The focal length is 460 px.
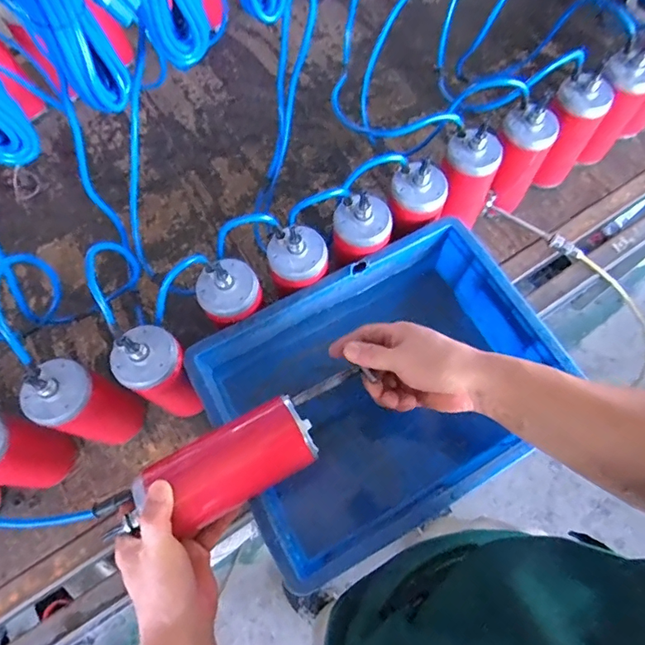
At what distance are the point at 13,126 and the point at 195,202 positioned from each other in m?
0.40

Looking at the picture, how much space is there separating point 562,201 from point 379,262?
0.43 m

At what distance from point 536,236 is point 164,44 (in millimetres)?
588

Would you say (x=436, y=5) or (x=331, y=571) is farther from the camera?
(x=436, y=5)

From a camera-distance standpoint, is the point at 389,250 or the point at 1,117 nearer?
the point at 1,117

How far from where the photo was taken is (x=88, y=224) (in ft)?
2.72

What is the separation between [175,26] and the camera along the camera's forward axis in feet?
1.55

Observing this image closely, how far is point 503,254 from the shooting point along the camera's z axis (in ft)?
2.51

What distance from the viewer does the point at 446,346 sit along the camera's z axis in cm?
44.6

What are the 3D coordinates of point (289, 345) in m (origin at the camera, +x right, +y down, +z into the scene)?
(-0.047, 0.032, 0.650)

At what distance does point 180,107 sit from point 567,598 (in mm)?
941

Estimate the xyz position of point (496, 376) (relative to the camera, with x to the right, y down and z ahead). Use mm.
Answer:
(162, 50, 428)

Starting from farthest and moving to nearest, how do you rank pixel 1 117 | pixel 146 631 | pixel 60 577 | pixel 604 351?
pixel 604 351 → pixel 60 577 → pixel 1 117 → pixel 146 631

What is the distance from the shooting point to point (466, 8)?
0.91 meters

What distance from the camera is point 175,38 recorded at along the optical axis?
46.9 centimetres

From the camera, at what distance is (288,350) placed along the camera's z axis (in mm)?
649

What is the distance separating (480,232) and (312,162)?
323 mm

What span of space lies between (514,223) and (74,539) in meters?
0.79

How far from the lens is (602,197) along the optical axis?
787mm

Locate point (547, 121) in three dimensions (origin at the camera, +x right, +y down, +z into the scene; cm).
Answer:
(30.6, -27.3, 62.4)

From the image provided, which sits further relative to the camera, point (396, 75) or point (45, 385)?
point (396, 75)

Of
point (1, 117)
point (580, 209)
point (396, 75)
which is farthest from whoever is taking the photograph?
point (396, 75)

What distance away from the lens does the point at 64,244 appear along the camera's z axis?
0.80 metres
